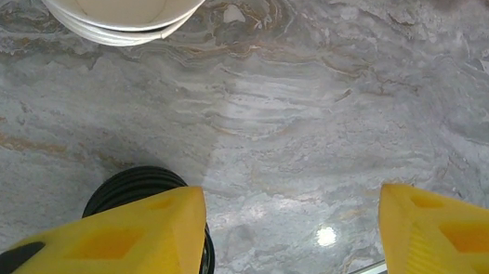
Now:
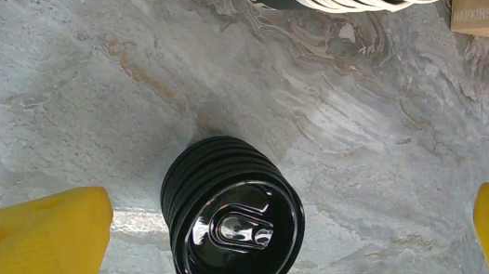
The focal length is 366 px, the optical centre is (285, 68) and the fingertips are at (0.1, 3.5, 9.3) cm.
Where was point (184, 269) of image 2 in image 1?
out of view
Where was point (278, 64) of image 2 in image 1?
[166, 76]
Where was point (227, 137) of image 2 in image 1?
[133, 168]
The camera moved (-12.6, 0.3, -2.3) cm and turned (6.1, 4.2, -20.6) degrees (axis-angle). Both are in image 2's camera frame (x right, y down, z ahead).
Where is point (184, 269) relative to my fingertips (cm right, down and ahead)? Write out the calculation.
Same point in image 1: out of view, so can't triangulate
Depth ≈ 21.9 cm
Right of the camera ≈ -6.1 cm
Down from the camera ≈ 12.2 cm
From the fingertips = (right, down, depth) − fingertips = (-6.1, 12.2, 21.9) − (0.1, 3.5, 9.3) = (-6.2, 8.7, 12.6) cm
Would closing now pinch that exact spot? no
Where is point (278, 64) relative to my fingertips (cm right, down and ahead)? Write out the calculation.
Same point in image 1: (166, 76)
Lens distortion: small
Without the rotation = (166, 76) rotated by (-6.1, -4.2, 20.6) degrees = (134, 66)
Disparity in x = 134 − 278 = -144 px
Pixels from centre = 134 − 285 = -151 px
Depth = (focal length × move right − pixels from centre × move ahead) / disparity = (366 × (-12.6) − (-151) × (-2.3)) / (-144) = (-4611.6 − 347.3) / (-144) = -4958.9 / (-144) = 34.4 cm
Right of the camera = (x − centre x) × depth / focal length = (278 − 285) × 34.4 / 366 = -0.7 cm
Down from the camera = (y − centre y) × depth / focal length = (64 − 68) × 34.4 / 366 = -0.4 cm
From the fingertips = (right, down, depth) − fingertips = (-0.7, -0.4, 34.4) − (0.1, 3.5, 9.3) = (-0.8, -3.9, 25.1) cm
Would closing now pinch that exact spot? no
